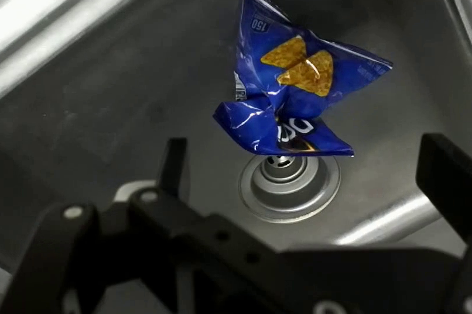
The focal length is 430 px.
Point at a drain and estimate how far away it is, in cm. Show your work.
Pixel: (287, 183)
Endpoints: (239, 188), (336, 190)
Apparent size = √((336 − 239)² + (190 − 188)²) = 97 px
Real size ≈ 11.3 cm
Depth = focal length × real size / apparent size = 430 × 11.3 / 97 = 50.1 cm
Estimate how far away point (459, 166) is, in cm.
13.2
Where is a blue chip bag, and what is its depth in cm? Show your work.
Pixel: (298, 71)
Endpoints: (262, 154), (315, 35)
Apparent size = √((315 − 262)² + (154 − 35)²) = 130 px
Real size ≈ 11.1 cm
Depth = focal length × real size / apparent size = 430 × 11.1 / 130 = 36.7 cm
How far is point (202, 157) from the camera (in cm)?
44.5
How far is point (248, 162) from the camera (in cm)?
45.8
